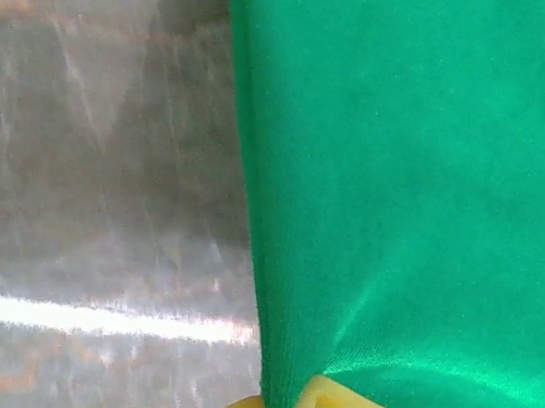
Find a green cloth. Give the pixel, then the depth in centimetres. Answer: [459, 174], 18.3 cm
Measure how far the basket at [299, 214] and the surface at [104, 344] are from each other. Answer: not found
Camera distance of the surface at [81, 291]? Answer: 14.2 cm
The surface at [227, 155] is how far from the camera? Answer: 15.2 cm
